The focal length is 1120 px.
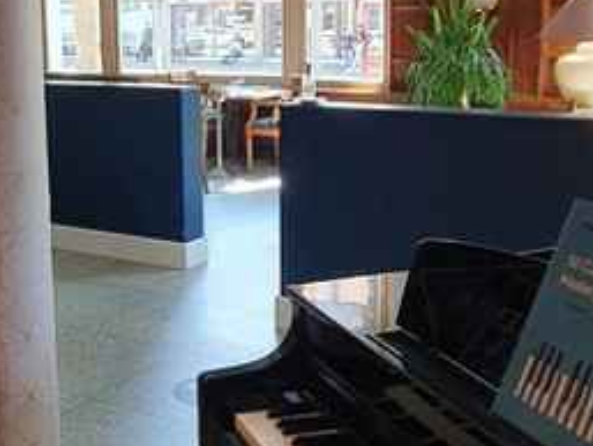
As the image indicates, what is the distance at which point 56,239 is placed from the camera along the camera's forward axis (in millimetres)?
6290

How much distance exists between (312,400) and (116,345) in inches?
101

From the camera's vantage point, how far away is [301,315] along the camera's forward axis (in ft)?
7.19

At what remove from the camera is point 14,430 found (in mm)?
2960

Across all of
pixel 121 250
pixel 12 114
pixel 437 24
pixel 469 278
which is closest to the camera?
pixel 469 278

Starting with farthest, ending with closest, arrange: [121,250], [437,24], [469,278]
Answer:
[121,250] > [437,24] > [469,278]

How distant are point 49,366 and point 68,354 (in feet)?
4.62

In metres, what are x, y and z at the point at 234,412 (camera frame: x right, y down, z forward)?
(-0.12, 0.36, 2.11)

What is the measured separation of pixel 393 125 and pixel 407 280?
1942mm

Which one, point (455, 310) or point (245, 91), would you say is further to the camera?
point (245, 91)

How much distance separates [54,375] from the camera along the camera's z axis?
3.04 m

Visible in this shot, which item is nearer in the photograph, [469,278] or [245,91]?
[469,278]

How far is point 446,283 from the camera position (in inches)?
82.2

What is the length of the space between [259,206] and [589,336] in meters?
6.38

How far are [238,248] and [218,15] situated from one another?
454 centimetres

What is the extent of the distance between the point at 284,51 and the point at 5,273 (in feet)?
24.0

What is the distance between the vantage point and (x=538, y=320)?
161 cm

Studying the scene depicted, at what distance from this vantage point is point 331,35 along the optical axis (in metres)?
9.82

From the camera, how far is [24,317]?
9.53 feet

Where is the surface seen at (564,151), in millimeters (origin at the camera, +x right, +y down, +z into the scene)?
(852, -229, 3637)

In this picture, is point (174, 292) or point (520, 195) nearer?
point (520, 195)

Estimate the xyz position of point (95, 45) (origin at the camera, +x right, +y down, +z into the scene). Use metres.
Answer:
(-2.00, -1.77, 11.06)

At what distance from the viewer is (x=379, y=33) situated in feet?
31.2
